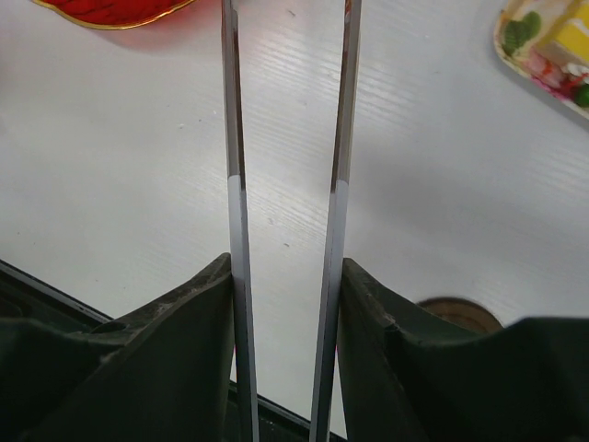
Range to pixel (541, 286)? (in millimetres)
about 260 millimetres
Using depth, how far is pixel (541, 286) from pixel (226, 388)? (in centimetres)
about 24.7 centimetres
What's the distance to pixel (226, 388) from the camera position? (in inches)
about 4.7 inches
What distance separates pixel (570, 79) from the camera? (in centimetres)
about 21.2 centimetres
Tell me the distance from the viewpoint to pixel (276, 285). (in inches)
about 11.8 inches
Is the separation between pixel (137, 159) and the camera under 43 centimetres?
yes
